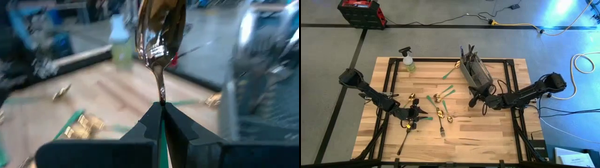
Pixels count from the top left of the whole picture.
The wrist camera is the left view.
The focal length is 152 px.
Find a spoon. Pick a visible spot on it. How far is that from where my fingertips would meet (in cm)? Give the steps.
Where the fingertips would meet: pixel (163, 109), depth ≈ 10.9 cm
Spoon: pixel (159, 32), depth ≈ 9.8 cm
Ahead = object depth - fingertip depth = 9.8 - 10.9 = -1.1 cm
Right of the fingertips ≈ -0.3 cm
Down from the fingertips ≈ -5.1 cm
Total distance = √(ahead² + right² + down²) = √((-1.1)² + (-0.3)² + (-5.1)²) = 5.2 cm
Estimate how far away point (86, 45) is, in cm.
337.3
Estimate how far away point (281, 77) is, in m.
0.224
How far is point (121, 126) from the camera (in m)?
0.339
